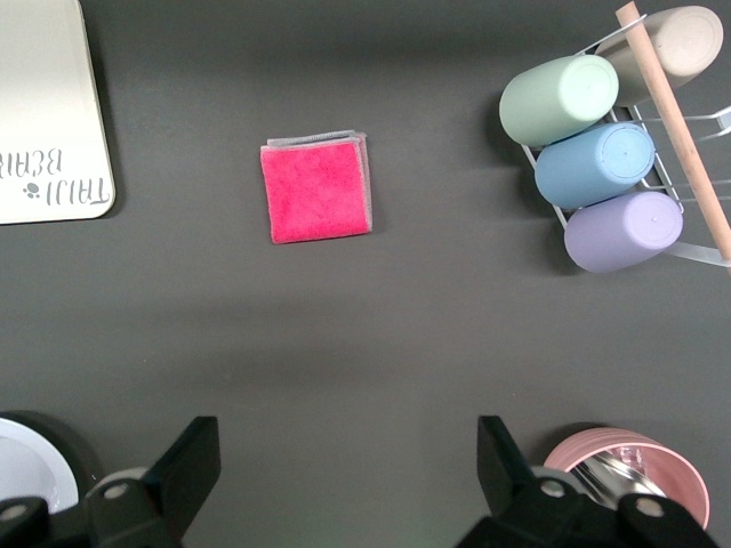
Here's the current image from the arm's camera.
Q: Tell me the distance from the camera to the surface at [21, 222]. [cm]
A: 55.0 centimeters
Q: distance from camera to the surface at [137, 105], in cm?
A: 52.1 centimeters
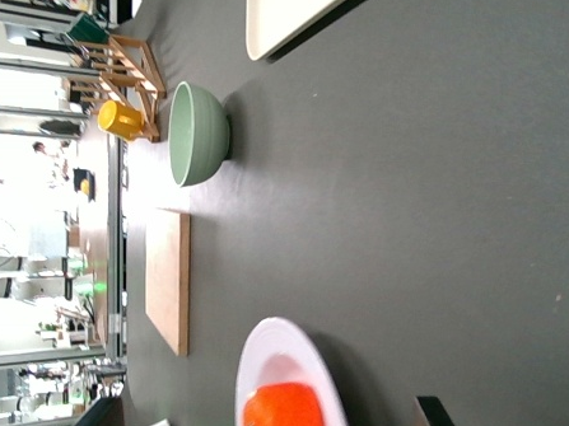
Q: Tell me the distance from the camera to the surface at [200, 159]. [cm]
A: 59.9 centimeters
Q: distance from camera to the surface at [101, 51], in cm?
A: 116.2 centimeters
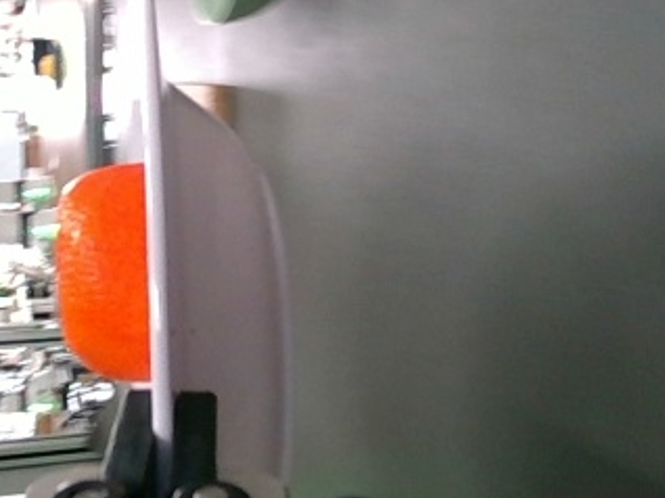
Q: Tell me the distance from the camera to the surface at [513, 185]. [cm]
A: 33.2 centimeters
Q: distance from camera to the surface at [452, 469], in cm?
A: 39.0 centimeters
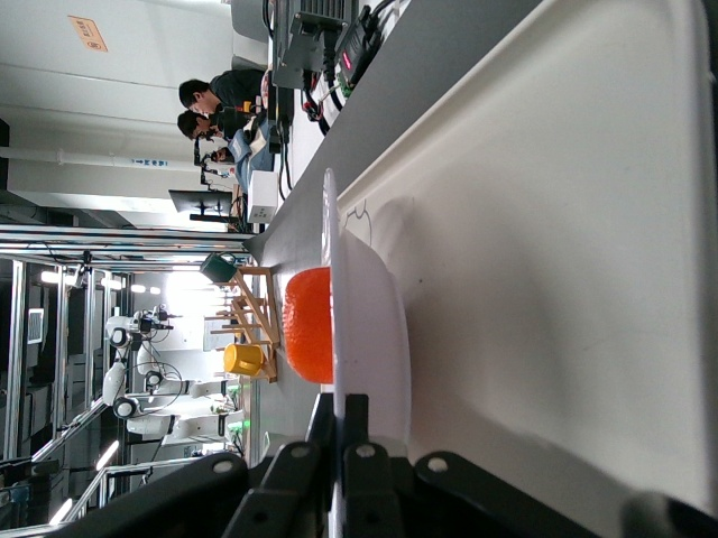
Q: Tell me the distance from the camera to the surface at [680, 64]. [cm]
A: 10.2 centimeters
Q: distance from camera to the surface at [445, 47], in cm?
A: 22.9 centimeters
